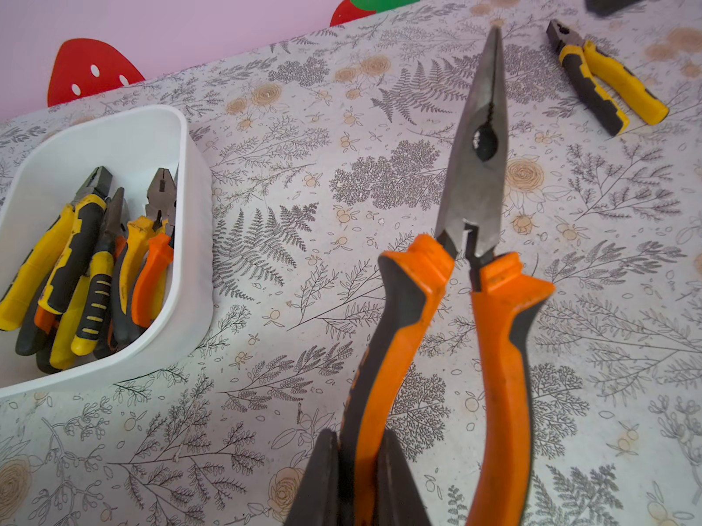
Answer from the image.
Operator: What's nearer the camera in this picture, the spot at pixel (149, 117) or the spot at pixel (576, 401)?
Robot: The spot at pixel (576, 401).
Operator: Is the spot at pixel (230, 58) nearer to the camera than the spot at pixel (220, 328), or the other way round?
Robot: The spot at pixel (220, 328).
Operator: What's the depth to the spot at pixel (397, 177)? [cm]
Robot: 30 centimeters.
